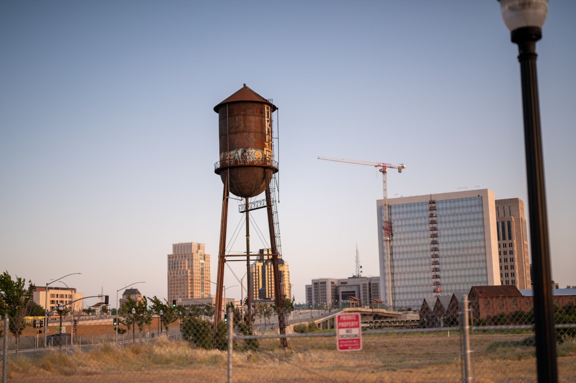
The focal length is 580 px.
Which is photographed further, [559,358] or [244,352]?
[244,352]

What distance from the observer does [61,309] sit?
204 ft

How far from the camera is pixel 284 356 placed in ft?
107

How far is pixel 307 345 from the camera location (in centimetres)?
5350

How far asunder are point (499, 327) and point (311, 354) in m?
21.5

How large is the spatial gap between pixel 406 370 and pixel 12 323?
46.4 m

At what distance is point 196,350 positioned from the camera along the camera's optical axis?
3247 cm

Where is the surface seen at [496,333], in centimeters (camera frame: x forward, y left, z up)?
(6347, -2269, -1546)

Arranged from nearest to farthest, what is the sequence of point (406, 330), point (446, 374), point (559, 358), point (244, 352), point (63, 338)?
1. point (406, 330)
2. point (446, 374)
3. point (559, 358)
4. point (244, 352)
5. point (63, 338)

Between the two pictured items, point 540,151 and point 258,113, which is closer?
point 540,151

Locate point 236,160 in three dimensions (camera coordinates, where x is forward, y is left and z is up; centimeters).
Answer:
(3953, 349, 207)

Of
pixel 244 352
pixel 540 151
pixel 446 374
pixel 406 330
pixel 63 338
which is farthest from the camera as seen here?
pixel 63 338

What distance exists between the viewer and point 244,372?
78.4ft

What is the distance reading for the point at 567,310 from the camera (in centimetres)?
7494

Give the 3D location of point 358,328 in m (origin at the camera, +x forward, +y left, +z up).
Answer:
(10.84, -1.31, -2.55)

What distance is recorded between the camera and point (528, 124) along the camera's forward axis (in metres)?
6.95

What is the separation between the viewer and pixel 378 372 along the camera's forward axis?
76.3 ft

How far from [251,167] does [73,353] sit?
57.0 feet

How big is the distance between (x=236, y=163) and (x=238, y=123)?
9.53 feet

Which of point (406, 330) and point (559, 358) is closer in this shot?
point (406, 330)

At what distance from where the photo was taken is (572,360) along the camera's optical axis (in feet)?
86.1

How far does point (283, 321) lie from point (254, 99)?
49.8ft

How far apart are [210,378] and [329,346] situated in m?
28.5
